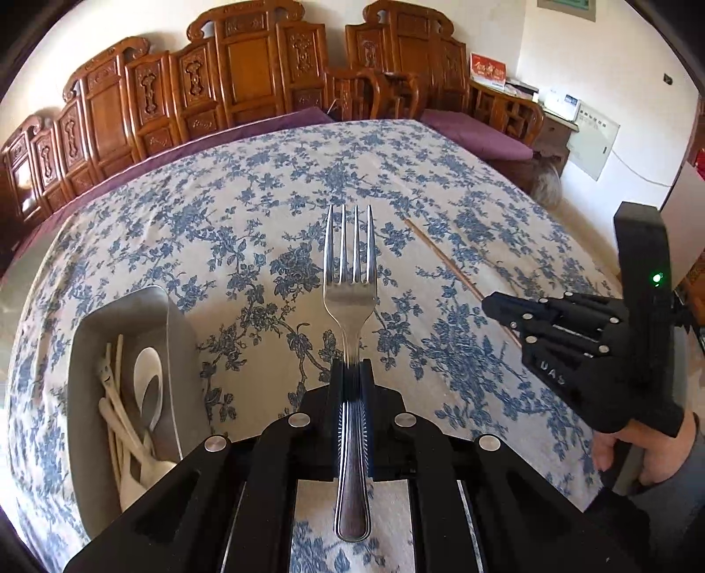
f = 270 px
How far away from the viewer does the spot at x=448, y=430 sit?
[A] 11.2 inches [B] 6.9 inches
B
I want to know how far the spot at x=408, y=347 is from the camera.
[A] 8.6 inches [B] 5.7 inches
A
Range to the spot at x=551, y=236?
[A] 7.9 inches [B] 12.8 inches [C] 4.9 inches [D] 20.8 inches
B
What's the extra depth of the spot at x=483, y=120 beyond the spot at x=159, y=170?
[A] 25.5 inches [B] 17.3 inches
A
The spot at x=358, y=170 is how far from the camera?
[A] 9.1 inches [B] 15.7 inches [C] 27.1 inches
B
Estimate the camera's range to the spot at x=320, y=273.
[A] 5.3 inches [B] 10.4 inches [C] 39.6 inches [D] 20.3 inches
B
